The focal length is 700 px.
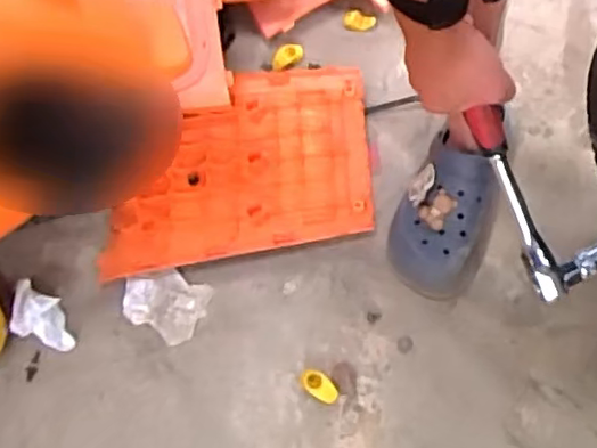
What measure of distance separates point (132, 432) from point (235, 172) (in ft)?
1.066

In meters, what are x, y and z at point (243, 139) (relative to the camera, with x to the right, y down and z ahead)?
(-0.063, -0.109, 0.954)

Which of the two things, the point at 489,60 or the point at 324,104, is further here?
the point at 324,104

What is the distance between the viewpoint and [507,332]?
0.760 metres

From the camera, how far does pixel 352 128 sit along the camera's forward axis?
0.922 metres

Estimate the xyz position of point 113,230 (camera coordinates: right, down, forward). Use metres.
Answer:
(-0.211, 0.008, 0.932)

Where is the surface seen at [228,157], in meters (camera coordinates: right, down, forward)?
(-0.081, -0.085, 0.948)

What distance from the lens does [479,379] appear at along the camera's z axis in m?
0.750

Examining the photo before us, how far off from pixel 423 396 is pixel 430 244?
167 mm

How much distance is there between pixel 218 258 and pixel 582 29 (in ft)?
1.904

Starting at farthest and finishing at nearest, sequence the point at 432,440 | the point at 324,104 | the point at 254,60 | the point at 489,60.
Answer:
the point at 254,60 > the point at 324,104 > the point at 432,440 > the point at 489,60

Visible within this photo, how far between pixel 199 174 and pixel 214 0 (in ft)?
0.742

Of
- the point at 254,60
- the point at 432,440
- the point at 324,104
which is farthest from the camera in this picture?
the point at 254,60

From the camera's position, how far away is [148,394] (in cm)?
84.0

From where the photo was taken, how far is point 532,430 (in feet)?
2.335

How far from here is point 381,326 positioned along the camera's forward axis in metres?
0.810

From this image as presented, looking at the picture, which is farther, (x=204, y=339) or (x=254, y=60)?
(x=254, y=60)

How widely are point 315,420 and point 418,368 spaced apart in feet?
0.406

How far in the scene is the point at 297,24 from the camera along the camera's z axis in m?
1.015

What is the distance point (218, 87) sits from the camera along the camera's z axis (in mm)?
951

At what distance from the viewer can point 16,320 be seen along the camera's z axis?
2.943 ft

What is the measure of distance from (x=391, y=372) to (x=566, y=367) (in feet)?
0.649

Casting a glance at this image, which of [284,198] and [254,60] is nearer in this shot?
[284,198]
